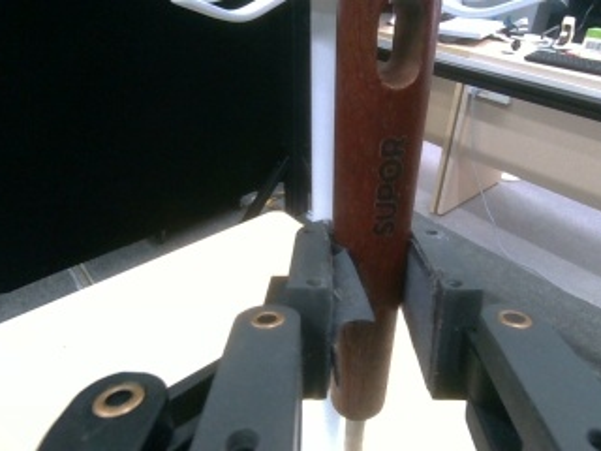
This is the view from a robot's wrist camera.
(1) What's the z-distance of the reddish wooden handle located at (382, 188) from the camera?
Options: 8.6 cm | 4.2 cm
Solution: 8.6 cm
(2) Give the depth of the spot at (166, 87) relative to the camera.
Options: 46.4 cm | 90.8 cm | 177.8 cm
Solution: 90.8 cm
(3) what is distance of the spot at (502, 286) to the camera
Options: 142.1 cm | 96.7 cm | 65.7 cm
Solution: 142.1 cm
